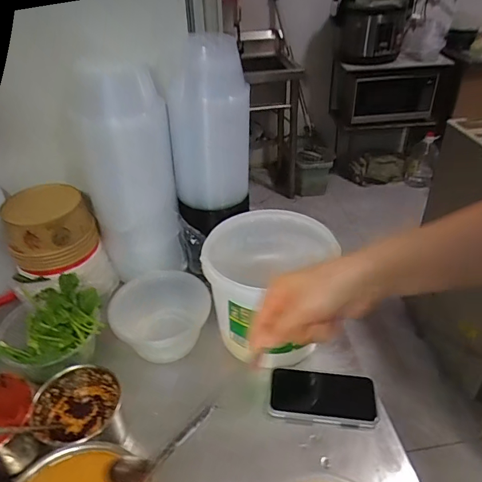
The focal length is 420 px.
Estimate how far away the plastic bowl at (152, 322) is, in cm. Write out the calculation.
Endpoints: (107, 309), (211, 309)
Real size ≈ 18.6 cm
Size in pixels = 211 - 107 = 104 px
Depth = focal length · real size / size in pixels = 420 · 18.6 / 104 = 75.1 cm
